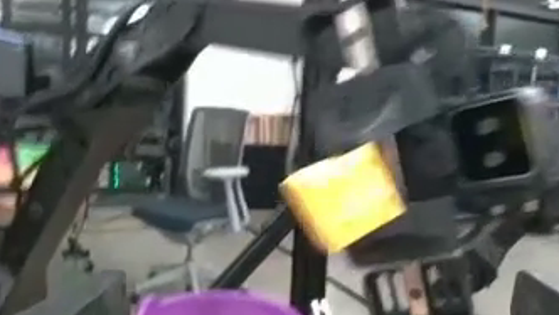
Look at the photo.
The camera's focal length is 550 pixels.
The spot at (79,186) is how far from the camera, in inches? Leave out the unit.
19.4
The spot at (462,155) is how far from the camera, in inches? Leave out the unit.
11.9
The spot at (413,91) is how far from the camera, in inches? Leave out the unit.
10.6
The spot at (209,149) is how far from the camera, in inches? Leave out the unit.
132.0
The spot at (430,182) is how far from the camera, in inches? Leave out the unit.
11.6
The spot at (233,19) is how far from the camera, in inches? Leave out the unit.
16.1
